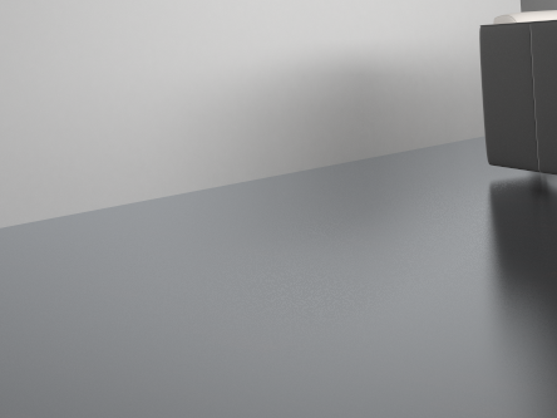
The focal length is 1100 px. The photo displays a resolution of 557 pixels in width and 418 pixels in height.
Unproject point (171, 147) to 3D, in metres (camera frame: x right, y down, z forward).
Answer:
(-0.47, -0.27, 4.94)

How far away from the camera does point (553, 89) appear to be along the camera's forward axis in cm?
420

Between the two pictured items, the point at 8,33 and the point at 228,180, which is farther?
the point at 228,180

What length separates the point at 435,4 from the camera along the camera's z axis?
6.19 meters

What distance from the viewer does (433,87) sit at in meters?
6.21

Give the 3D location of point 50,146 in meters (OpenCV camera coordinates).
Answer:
(-0.89, -0.26, 4.52)

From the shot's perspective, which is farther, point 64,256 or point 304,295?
point 64,256

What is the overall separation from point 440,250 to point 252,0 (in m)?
2.33

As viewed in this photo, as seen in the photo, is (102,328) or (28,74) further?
(28,74)

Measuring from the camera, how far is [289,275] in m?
3.08

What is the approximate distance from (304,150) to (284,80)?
14.5 inches

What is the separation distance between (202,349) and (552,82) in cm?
229

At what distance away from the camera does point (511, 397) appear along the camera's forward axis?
6.33 feet

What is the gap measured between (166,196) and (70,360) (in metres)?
2.53

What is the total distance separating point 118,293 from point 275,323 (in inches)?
24.6

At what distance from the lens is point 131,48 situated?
15.6ft

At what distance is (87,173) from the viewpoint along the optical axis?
464 cm

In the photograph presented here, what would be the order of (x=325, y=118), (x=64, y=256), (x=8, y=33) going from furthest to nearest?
(x=325, y=118) → (x=8, y=33) → (x=64, y=256)

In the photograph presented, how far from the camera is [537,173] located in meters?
4.73

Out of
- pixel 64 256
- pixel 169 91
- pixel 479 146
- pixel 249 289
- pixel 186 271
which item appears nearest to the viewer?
pixel 249 289

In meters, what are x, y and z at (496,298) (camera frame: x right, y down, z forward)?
(0.51, 0.21, 2.63)

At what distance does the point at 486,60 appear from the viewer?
4.66 meters

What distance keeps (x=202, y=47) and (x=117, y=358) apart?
2.80 metres
